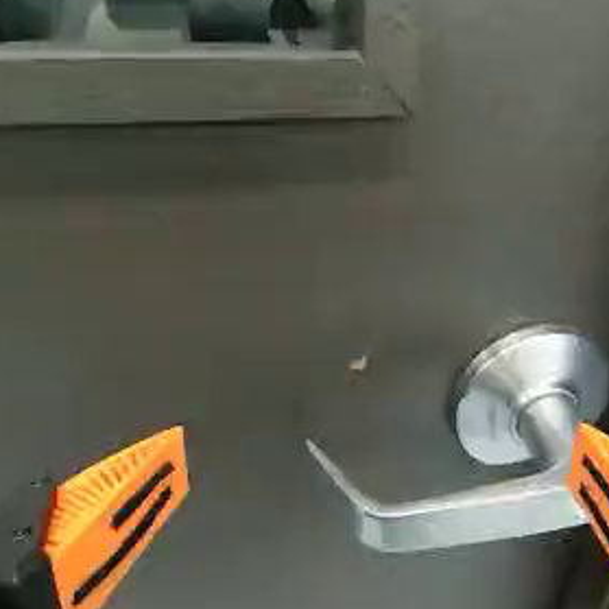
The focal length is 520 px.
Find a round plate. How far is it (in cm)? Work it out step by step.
Position in the image: (531, 363)
Edge pixels: (458, 435), (596, 347)
Apparent span = √((596 - 458)² + (435 - 347)²) = 164 px
Real span ≈ 8.3 cm
Distance from the camera = focal length × real span / apparent span = 520 × 8.3 / 164 = 26.3 cm
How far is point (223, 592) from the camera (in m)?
0.304
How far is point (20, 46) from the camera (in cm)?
16.9
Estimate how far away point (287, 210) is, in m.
0.206
